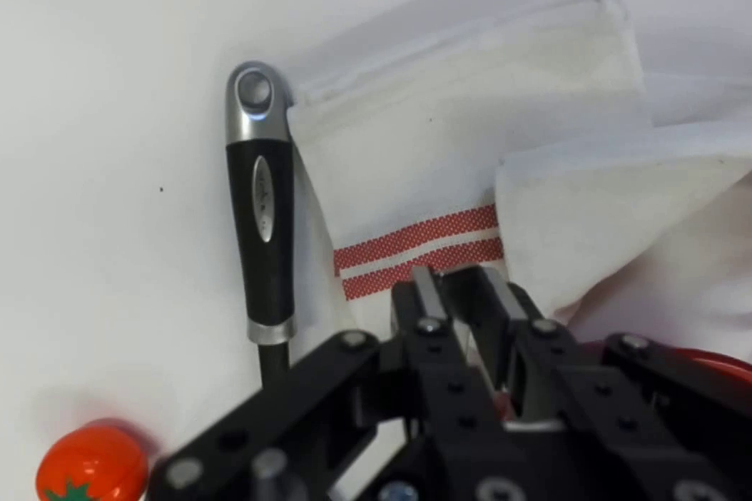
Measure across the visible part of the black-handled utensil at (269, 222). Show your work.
Real size ≈ 2.5 cm
Opposite edges: (236, 223), (293, 222)
Size in pixels = √((293 - 236)² + (223 - 222)²) = 57 px
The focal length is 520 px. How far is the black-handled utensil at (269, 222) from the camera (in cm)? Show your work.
Depth = focal length × real size / size in pixels = 520 × 2.5 / 57 = 22.8 cm
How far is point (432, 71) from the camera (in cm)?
20.5
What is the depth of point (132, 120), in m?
0.24
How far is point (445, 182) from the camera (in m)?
0.22
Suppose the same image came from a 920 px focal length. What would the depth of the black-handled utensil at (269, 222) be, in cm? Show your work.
Depth = focal length × real size / size in pixels = 920 × 2.5 / 57 = 40.4 cm
